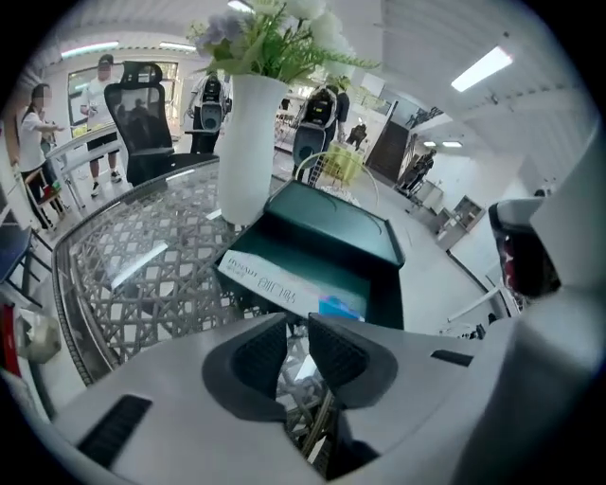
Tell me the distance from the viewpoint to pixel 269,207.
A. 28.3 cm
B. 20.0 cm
B
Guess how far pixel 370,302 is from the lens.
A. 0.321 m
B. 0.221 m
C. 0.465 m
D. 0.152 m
B
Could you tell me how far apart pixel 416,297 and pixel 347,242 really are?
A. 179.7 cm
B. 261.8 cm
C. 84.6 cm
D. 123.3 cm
A
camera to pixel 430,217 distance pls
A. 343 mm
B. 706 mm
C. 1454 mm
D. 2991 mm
D
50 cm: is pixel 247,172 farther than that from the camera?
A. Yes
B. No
B
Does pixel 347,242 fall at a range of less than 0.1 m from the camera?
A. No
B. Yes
A
